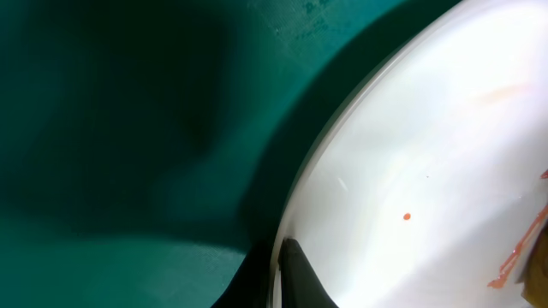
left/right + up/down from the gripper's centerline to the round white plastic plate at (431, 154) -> 2 in to the right and 1 in up, then it's aligned.
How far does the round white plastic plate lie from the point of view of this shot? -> The depth is 4 in.
